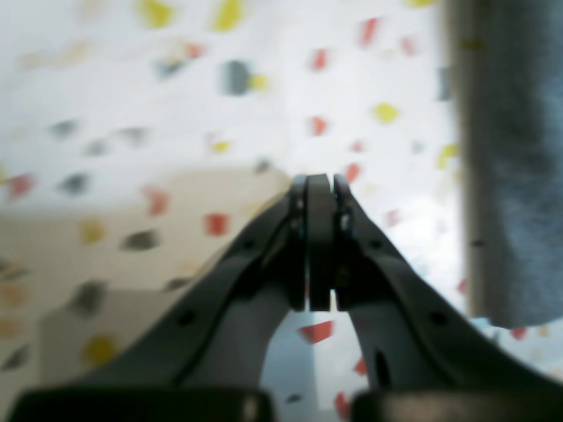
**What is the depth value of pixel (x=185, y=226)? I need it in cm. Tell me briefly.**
Roughly 12.2 cm from the viewpoint.

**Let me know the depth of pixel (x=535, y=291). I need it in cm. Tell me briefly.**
Approximately 12.5 cm.

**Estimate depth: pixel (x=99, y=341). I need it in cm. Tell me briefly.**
I'd say 11.9 cm.

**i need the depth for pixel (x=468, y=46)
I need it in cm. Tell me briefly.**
13.2 cm or so.

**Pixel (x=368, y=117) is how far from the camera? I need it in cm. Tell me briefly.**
It's about 12.8 cm away.

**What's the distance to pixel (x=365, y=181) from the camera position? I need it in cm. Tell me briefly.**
Looks like 12.8 cm.

